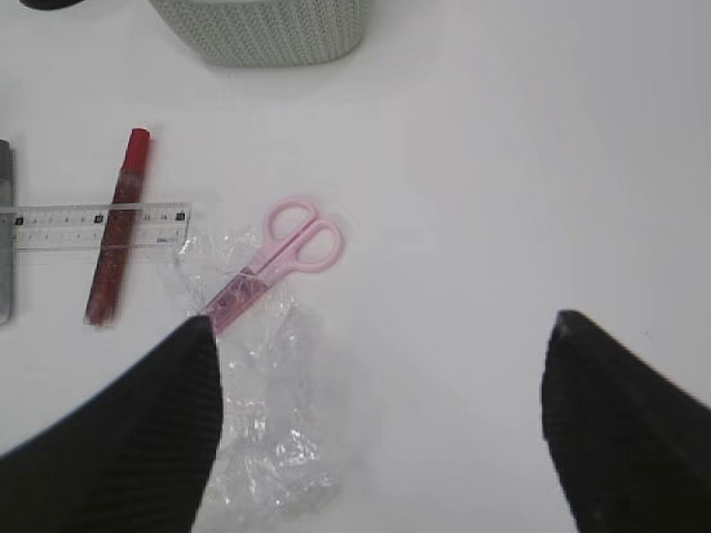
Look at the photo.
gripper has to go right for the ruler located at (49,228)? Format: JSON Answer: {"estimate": false}
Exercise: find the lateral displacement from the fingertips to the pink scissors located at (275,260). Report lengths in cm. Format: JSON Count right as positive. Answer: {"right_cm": -5.6}
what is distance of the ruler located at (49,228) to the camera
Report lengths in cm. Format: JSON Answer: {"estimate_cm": 38.3}
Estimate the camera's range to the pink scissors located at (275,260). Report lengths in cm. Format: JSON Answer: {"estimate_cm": 37.1}
